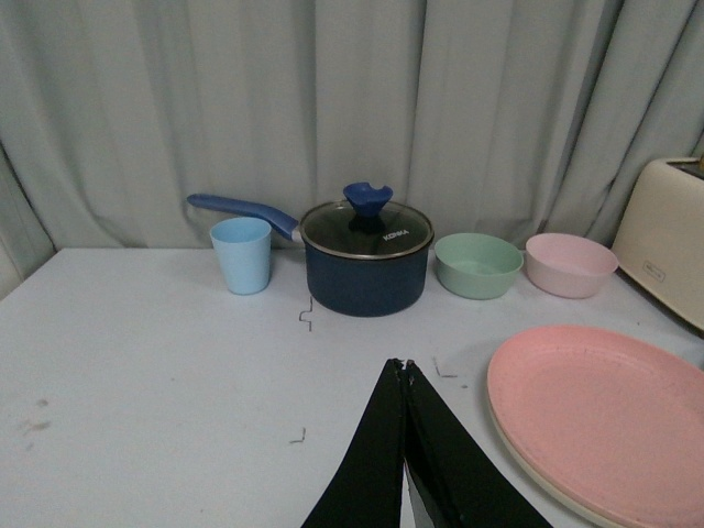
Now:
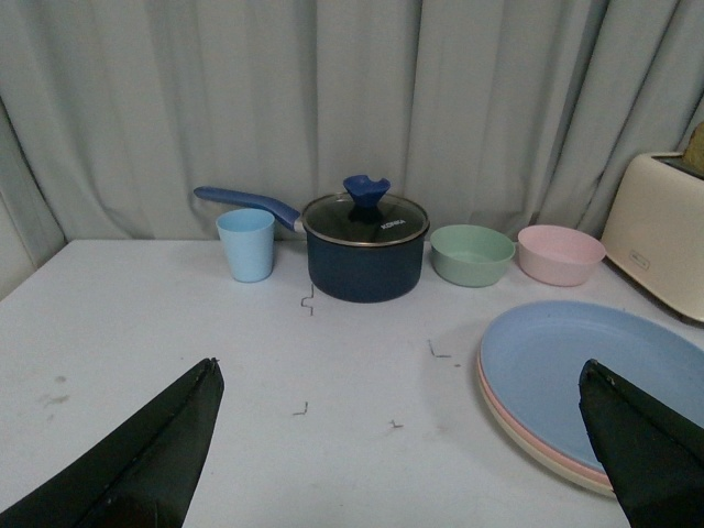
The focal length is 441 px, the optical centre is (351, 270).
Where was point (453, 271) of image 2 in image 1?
[459, 283]
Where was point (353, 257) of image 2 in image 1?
[354, 270]
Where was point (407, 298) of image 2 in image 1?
[410, 312]
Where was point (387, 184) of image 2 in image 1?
[389, 192]
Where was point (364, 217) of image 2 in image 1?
[365, 226]
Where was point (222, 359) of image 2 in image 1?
[216, 379]
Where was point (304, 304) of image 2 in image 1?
[302, 318]
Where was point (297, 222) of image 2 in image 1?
[295, 232]
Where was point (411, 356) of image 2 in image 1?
hidden
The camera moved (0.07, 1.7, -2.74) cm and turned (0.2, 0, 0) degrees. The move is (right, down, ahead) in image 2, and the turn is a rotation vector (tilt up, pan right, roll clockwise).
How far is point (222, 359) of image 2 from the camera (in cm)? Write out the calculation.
In image 1: (216, 379)
Lens distortion: small
Corrected for the turn = (216, 379) rotated by (-0.2, 0, 0) degrees = (216, 381)
Disparity in y = 381 - 359 = 22 px
Pixels from centre = 381 - 270 = 111 px
Depth = (focal length * move down - pixels from centre * move ahead) / disparity = (441 * 1.7 - 111 * (-2.74)) / 22 = (749.7 - (-304.14)) / 22 = 1053.84 / 22 = 47.9 cm
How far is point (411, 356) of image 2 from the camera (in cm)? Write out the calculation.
In image 1: hidden, so can't triangulate
Estimated depth ~ 48.1 cm
